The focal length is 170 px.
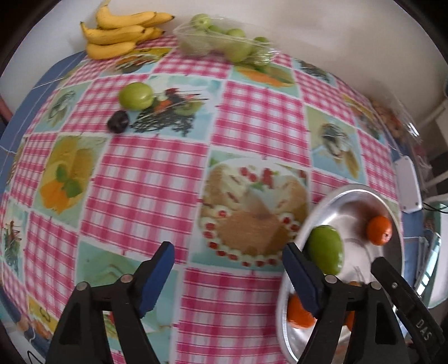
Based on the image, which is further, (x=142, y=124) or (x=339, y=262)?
(x=142, y=124)

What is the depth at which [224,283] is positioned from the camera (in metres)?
0.142

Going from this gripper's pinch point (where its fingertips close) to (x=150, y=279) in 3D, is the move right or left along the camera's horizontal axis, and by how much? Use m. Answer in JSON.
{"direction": "left", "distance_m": 0.036}

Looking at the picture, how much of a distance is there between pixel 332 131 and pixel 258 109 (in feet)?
0.410

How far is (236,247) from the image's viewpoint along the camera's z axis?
15.3cm

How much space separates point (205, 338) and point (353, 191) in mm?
216

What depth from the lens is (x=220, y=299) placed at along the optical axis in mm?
137

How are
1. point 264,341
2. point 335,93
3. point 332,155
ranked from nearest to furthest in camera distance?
point 264,341 < point 332,155 < point 335,93

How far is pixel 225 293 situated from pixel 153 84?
0.920 feet

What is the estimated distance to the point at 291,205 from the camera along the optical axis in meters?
0.173

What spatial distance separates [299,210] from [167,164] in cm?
14.6

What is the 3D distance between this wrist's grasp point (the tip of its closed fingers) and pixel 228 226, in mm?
29

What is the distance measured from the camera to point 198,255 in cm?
14.7

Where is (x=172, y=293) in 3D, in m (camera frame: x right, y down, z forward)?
(-0.049, 0.086, 0.133)

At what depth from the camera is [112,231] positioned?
0.454ft

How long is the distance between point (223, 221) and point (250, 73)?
23.9 cm

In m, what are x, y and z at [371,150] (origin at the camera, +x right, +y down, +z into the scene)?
(0.268, -0.087, 0.229)

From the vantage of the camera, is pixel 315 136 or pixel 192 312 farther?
pixel 315 136

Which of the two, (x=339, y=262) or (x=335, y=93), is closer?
(x=339, y=262)

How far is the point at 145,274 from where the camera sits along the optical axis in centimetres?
7.0

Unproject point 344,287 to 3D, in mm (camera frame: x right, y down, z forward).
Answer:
(60, 45, 63)

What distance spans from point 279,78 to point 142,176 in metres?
0.268

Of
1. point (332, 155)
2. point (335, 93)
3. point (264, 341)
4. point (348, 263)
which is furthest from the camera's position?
point (335, 93)

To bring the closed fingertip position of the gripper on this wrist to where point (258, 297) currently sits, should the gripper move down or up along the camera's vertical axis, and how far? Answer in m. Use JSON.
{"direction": "down", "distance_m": 0.060}

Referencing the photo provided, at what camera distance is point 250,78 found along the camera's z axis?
0.729ft

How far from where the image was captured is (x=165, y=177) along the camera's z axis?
16.2 centimetres

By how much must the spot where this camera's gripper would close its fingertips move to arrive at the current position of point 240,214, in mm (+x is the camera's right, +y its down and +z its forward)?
(13, -19, 32)
